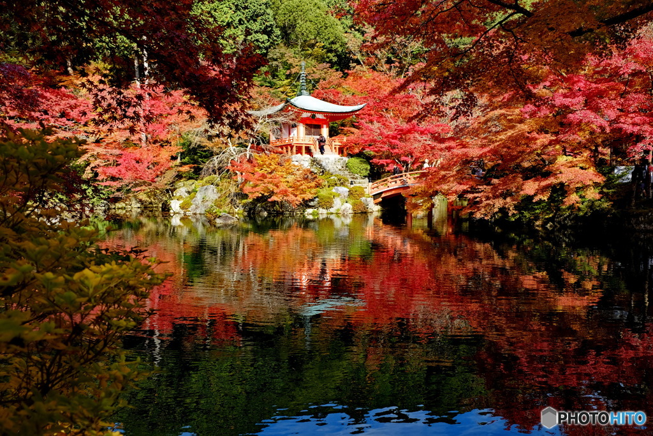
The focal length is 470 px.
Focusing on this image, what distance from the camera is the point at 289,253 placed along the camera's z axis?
39.2 ft

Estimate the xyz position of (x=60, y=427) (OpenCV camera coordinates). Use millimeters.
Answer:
(-1015, 800, 1808)

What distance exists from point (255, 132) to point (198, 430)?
20.7 m

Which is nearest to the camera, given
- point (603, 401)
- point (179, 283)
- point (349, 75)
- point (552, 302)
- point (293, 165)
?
point (603, 401)

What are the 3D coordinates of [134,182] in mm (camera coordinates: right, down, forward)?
(-8998, -1677, 22203)

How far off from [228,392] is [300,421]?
0.74 metres

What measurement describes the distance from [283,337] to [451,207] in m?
18.4

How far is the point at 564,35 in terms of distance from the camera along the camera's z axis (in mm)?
6531

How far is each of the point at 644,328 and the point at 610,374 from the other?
5.96 feet

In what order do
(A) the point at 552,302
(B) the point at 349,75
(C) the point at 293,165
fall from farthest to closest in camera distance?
1. (B) the point at 349,75
2. (C) the point at 293,165
3. (A) the point at 552,302

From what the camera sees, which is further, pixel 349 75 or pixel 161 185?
pixel 349 75

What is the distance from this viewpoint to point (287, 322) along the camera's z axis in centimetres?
615

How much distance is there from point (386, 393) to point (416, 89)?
74.2 feet

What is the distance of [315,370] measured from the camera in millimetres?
4594

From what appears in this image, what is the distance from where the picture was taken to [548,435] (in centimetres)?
356

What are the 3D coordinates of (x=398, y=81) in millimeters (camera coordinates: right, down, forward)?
(3947, -7508, 26016)

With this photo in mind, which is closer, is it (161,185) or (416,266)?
(416,266)

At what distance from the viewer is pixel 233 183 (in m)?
22.4

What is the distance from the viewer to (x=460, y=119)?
22.8 metres

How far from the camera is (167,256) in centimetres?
1127

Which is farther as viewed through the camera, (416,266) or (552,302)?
(416,266)

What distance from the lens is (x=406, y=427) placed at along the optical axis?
12.0 ft

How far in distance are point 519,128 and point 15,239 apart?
13.2 metres
